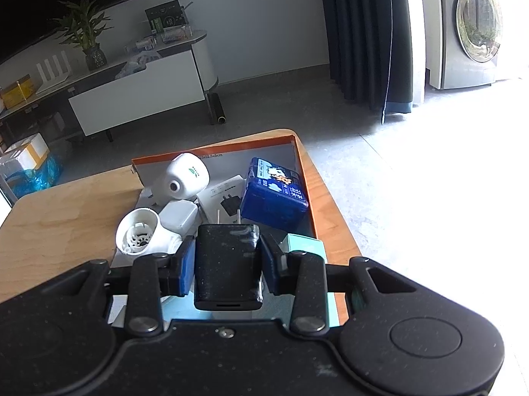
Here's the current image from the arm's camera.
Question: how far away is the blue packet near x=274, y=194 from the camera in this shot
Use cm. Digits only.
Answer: 24.4

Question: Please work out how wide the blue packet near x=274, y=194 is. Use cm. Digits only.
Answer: 5.7

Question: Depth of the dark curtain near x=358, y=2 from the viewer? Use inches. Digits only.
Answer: 36.3

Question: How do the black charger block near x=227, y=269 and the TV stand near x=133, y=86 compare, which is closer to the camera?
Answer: black charger block

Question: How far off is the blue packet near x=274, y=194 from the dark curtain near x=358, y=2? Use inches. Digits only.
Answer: 43.6

